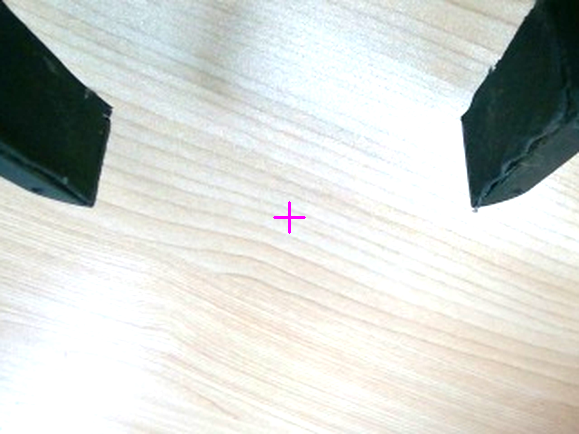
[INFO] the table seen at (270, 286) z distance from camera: 6 inches
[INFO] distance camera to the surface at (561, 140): 2 inches
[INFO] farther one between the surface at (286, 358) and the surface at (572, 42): The surface at (286, 358)
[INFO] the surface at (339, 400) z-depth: 8 inches
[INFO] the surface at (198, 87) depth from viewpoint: 5 inches
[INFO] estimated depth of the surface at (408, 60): 4 inches
